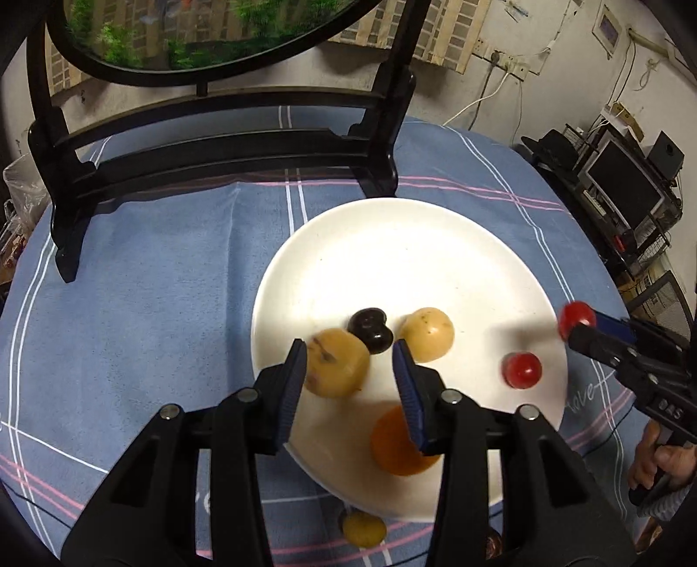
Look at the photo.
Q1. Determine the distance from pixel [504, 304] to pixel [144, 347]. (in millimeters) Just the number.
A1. 301

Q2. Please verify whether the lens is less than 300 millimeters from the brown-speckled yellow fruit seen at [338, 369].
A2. yes

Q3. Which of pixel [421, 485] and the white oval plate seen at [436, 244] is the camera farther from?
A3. white oval plate seen at [436, 244]

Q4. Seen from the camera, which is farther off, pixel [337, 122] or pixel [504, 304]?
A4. pixel [337, 122]

